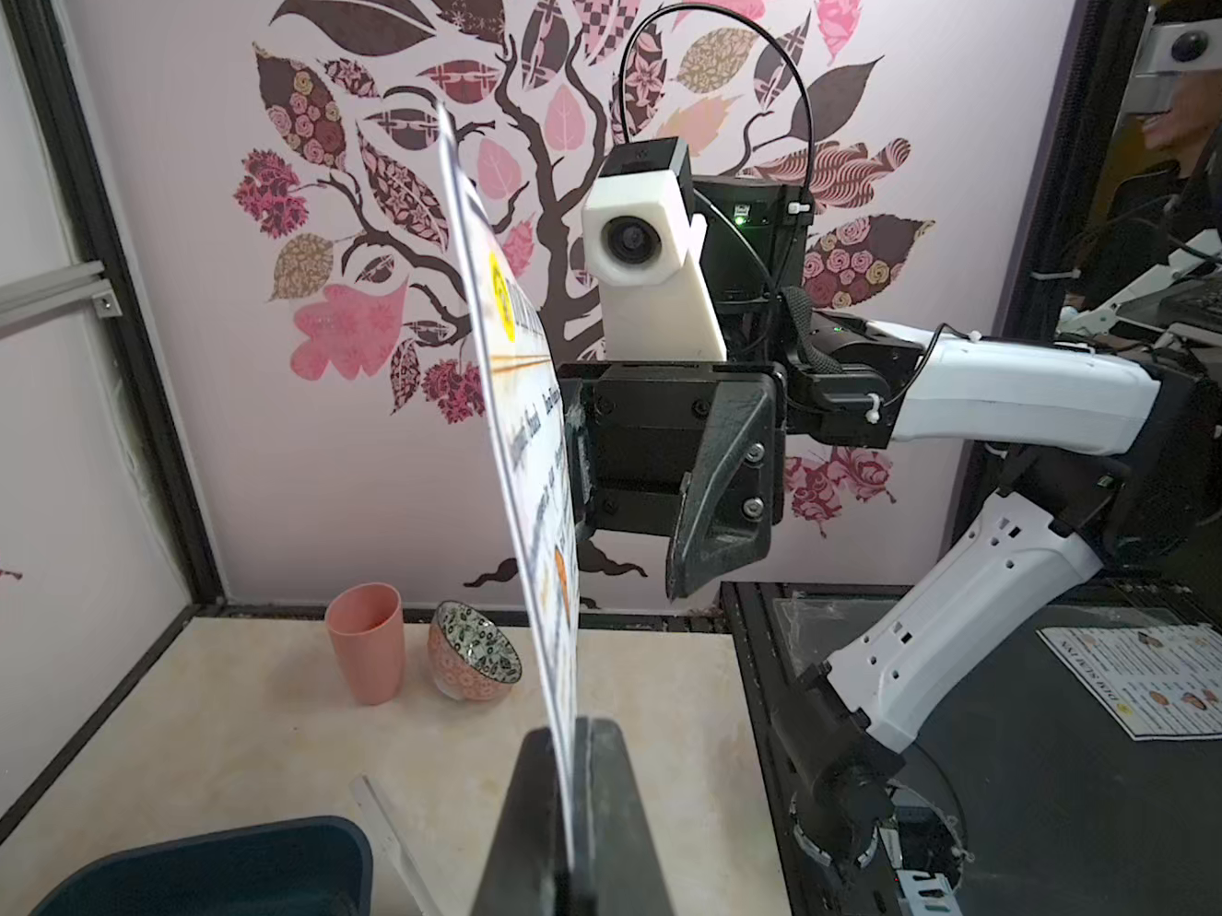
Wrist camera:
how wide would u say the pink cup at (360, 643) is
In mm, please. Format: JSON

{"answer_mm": 71}

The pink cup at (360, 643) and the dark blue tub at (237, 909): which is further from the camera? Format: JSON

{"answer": "pink cup"}

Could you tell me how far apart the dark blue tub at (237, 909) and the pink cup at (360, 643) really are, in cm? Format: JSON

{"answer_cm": 21.4}

